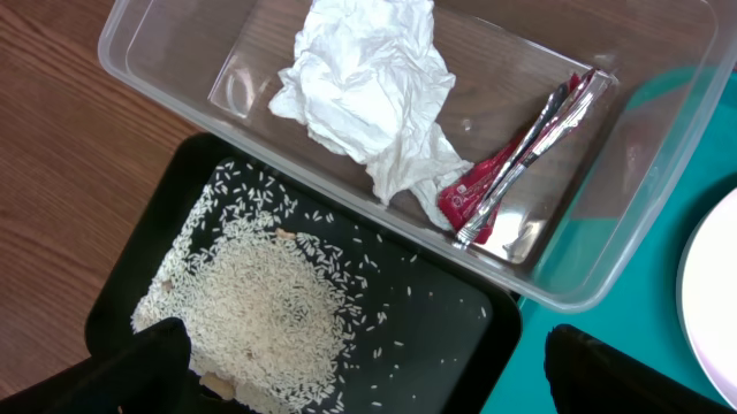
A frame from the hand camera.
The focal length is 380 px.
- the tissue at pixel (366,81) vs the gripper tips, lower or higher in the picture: higher
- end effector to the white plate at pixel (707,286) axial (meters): 0.127
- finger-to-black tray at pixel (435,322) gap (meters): 0.199
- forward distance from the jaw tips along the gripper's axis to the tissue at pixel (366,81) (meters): 0.211
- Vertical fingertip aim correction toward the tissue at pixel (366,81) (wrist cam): up
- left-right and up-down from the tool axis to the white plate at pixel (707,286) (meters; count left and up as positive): [-0.224, -0.083]
